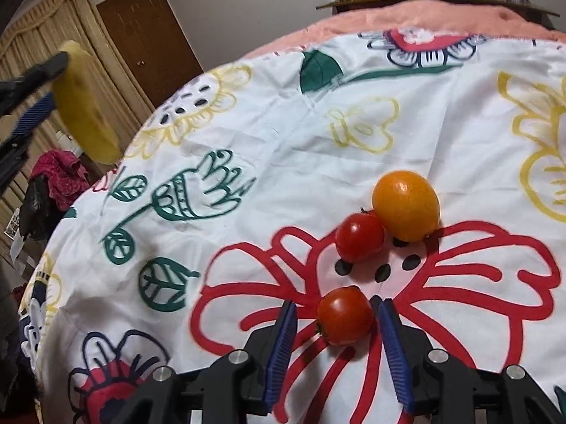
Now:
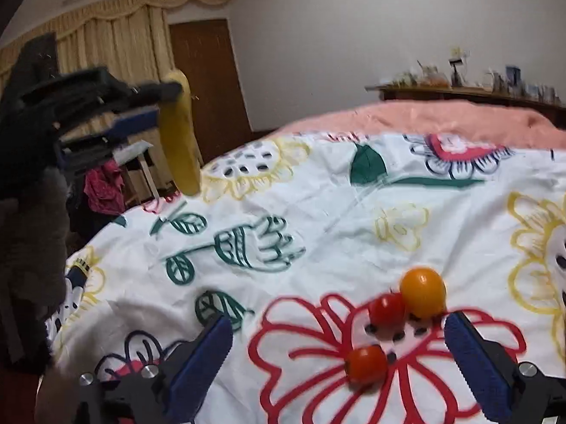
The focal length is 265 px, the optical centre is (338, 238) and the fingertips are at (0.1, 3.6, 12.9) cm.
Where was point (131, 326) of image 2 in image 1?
[83, 330]
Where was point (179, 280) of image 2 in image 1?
[120, 258]
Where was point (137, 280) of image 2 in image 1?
[82, 273]
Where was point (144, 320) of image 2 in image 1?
[93, 319]
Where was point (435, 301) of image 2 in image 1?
[424, 215]
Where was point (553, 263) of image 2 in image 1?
out of view
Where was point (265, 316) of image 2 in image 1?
[206, 278]
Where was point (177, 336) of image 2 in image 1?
[125, 327]
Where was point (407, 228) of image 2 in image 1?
[373, 126]
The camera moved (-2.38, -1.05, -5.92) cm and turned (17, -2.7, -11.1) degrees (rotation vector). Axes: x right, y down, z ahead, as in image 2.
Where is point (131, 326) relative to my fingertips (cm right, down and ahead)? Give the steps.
Same point in image 1: (83, 330)
Lens distortion: too large to triangulate
Depth ≈ 16.9 cm
Right of the camera ≈ -18.2 cm
Down from the camera ≈ 7.7 cm
Offset = (right, down, depth) - fingertips = (-18.2, 7.7, 16.9) - (0.1, 3.6, 12.9) = (-18.3, 4.1, 4.0) cm
Would closing now pinch that exact spot? no
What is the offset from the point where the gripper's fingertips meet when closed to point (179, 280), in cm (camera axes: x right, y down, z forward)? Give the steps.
Same point in image 1: (120, 258)
Lens distortion: too large to triangulate
Depth ≈ 22.8 cm
Right of the camera ≈ -15.9 cm
Down from the camera ≈ 4.2 cm
Offset = (right, down, depth) - fingertips = (-15.9, 4.2, 22.8) - (0.1, 3.6, 12.9) = (-16.0, 0.6, 9.9) cm
Would closing now pinch that exact spot? no
